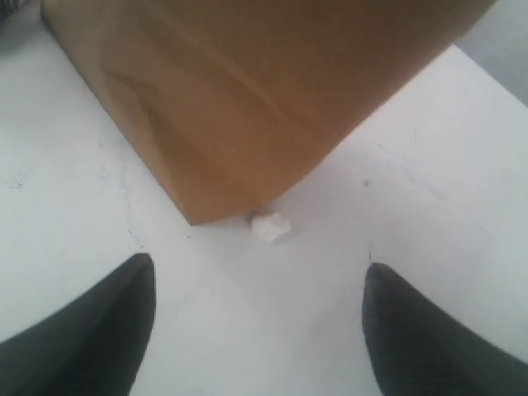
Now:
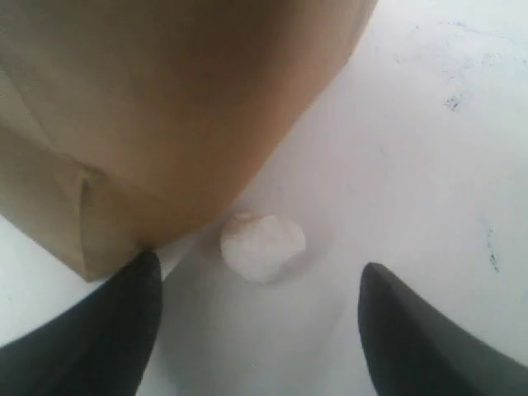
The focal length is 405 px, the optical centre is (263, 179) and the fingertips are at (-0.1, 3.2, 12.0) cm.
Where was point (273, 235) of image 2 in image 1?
[277, 222]
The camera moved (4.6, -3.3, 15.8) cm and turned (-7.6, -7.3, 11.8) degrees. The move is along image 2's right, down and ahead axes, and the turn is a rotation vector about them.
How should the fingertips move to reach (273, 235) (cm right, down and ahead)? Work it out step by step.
In image 1: (277, 222)
Lens distortion: small
With the camera's turn undone = (277, 222) rotated by (7.6, 7.3, -11.8) degrees = (332, 159)
Disparity in y = 159 - 235 = -76 px
Pixels from centre = 159 - 179 = -20 px
Depth = (focal length * move down - pixels from centre * move ahead) / disparity = (405 * (-3.3) - (-20) * 15.8) / (-76) = (-1336.5 - (-316)) / (-76) = -1020.5 / (-76) = 13.4 cm
Right of the camera = (x - centre x) * depth / focal length = (273 - 263) * 13.4 / 405 = 0.3 cm
Down from the camera = (y - centre y) * depth / focal length = (235 - 179) * 13.4 / 405 = 1.9 cm
From the fingertips = (right, down, depth) - fingertips = (0.3, 1.9, 13.4) - (-0.1, 3.2, 12.0) = (0.4, -1.3, 1.4) cm
If I closed now, would that point be between the fingertips? no
